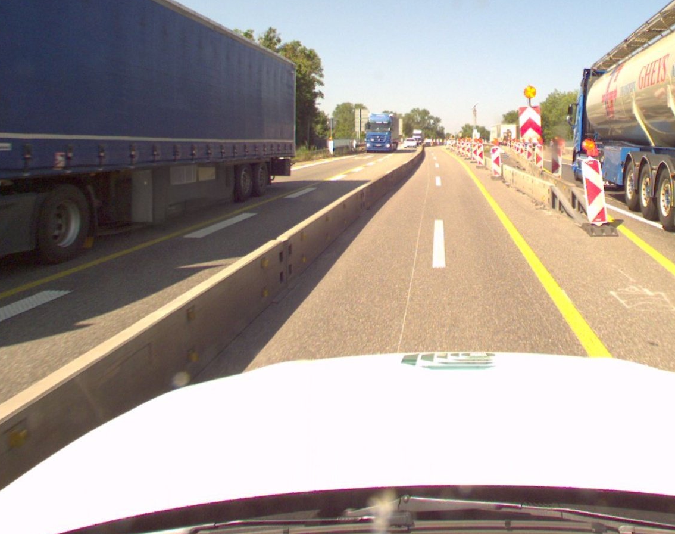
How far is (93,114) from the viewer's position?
8284 mm

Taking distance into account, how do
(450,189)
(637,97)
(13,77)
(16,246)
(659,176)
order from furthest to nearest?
1. (450,189)
2. (637,97)
3. (659,176)
4. (16,246)
5. (13,77)

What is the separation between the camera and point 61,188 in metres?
8.60

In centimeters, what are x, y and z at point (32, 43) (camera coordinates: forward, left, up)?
(702, 347, 258)

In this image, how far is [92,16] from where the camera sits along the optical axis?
26.3ft

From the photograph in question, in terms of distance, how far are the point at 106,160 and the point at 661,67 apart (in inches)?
342

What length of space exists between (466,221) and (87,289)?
6.19 metres

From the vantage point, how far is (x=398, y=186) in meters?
18.3

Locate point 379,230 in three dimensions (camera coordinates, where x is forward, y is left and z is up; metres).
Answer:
(9.72, -0.75, 0.59)

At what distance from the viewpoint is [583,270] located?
6.39 meters

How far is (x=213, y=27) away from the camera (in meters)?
11.9

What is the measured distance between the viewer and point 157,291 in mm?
6613

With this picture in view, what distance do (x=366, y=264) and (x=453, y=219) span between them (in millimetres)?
4239

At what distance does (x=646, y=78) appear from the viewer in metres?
9.36

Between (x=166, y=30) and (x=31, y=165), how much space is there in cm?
395

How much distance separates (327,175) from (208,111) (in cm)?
1307

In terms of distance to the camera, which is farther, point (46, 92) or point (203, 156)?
point (203, 156)

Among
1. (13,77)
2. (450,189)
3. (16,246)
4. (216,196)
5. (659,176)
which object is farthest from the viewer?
(450,189)

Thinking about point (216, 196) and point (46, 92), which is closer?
point (46, 92)

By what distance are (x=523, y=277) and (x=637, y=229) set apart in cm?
385

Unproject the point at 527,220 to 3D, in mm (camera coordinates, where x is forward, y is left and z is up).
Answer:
(10214, -3497, 768)

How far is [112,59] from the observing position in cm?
862

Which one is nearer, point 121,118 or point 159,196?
point 121,118
